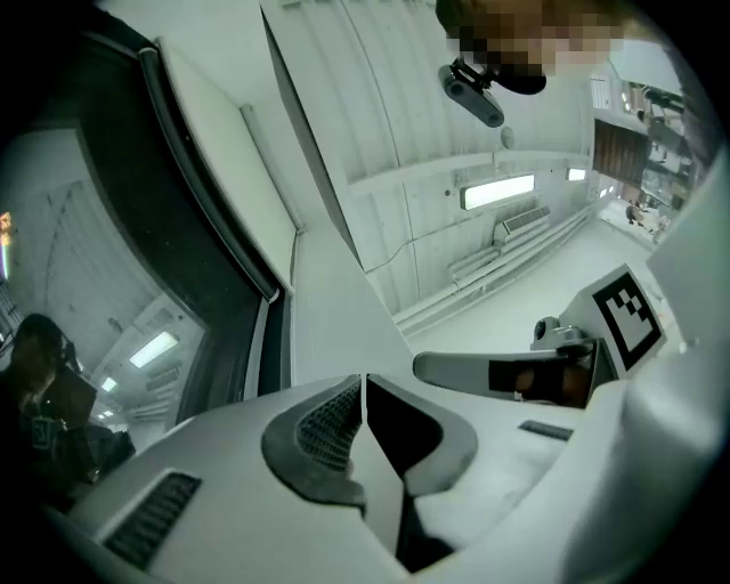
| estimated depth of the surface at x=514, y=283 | 62.6 inches |
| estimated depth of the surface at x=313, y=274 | 21.3 inches |
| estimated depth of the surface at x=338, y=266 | 21.2 inches |
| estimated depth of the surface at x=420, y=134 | 37.1 inches |
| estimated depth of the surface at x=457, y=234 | 59.7 inches |
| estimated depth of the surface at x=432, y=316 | 60.9 inches |
